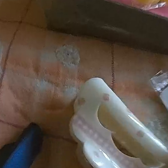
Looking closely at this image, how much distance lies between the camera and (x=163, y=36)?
126 millimetres

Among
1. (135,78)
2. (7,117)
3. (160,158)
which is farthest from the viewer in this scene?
(135,78)

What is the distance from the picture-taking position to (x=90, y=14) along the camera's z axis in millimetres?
121

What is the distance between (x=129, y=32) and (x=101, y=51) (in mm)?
24

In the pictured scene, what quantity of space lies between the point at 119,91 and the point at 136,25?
0.047 meters

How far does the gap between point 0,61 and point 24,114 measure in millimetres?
41

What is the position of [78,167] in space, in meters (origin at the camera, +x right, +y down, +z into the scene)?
(-0.005, 0.049, 0.104)

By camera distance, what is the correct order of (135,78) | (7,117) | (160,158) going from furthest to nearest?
(135,78), (7,117), (160,158)

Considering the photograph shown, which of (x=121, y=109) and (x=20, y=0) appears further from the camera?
(x=20, y=0)

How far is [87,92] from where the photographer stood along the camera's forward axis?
0.322ft

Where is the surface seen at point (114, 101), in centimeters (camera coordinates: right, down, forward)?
(1.5, 0.9, 9.6)

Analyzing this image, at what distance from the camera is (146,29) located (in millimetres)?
124

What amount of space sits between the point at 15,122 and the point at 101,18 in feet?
0.287

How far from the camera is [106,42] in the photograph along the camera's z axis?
14.1 centimetres

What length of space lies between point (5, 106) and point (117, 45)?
0.300 ft

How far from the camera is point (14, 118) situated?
0.358 ft

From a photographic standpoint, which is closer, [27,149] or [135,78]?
[27,149]

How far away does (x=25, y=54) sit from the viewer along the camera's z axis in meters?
0.127

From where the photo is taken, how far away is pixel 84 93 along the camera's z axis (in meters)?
0.099

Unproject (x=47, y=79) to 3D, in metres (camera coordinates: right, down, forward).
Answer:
(-0.024, -0.003, 0.122)

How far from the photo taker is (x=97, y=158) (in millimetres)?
87

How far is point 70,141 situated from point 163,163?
55 mm
